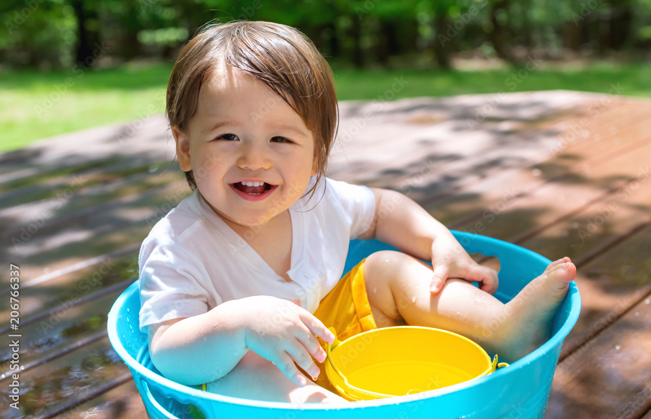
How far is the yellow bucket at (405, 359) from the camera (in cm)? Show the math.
Opposite edges: (328, 379), (497, 355)
True size: about 34.1 cm
Size in the image = sqrt((497 - 328)^2 + (379 - 355)^2) = 171 px
Focal length: about 600 px
Depth = focal length * true size / size in the image = 600 * 34.1 / 171 = 119.6 cm
